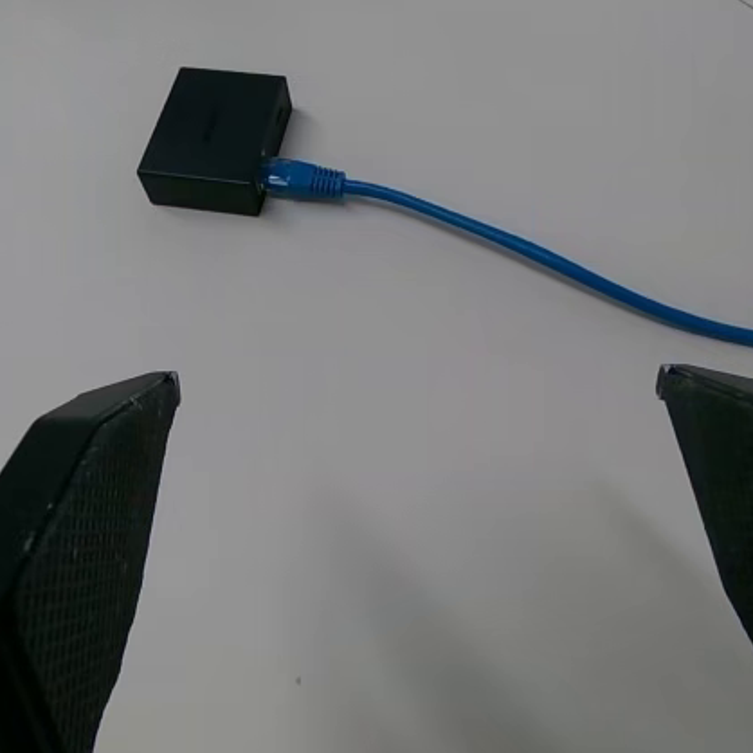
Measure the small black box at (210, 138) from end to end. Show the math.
Physical size ≈ 4.5 cm
Edge pixels: (154, 132), (279, 147)
Apparent size = √((279 − 154)² + (147 − 132)²) = 126 px
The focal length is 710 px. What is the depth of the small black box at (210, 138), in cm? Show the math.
Distance = focal length × physical size ÷ apparent size = 710 × 4.5 ÷ 126 = 25.4 cm
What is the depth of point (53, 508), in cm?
6.4
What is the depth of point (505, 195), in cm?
25.2
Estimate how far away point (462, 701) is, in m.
0.16
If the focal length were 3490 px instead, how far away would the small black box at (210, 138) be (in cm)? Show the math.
Distance = focal length × physical size ÷ apparent size = 3490 × 4.5 ÷ 126 = 124.6 cm
